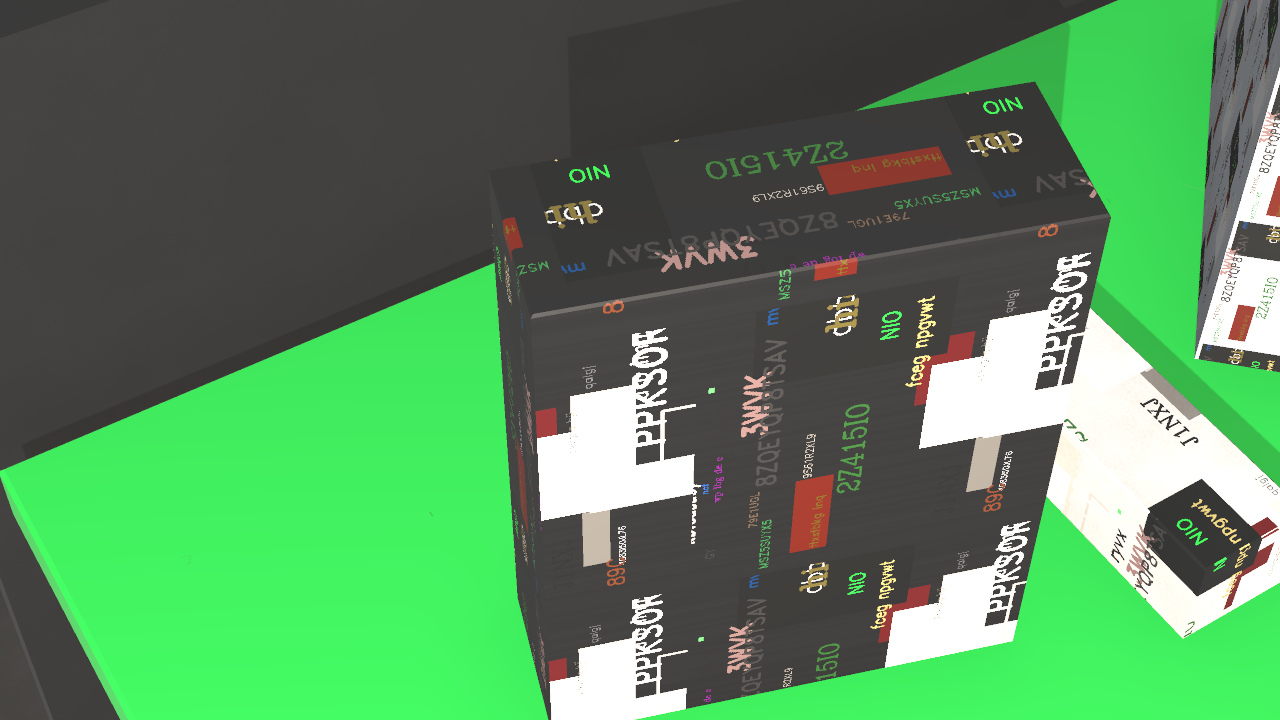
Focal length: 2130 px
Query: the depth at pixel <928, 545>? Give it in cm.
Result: In this image, the depth of pixel <928, 545> is roughly 67.5 cm.
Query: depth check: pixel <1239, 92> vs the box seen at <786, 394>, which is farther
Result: Between pixel <1239, 92> and the box seen at <786, 394>, the greater distance from the camera belongs to pixel <1239, 92>.
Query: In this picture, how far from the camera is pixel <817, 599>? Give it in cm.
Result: The distance from the camera to pixel <817, 599> is 68.2 cm.
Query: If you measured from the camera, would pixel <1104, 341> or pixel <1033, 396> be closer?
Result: Looking at pixel <1104, 341> and pixel <1033, 396>, what sits nearer the lens is pixel <1033, 396>.
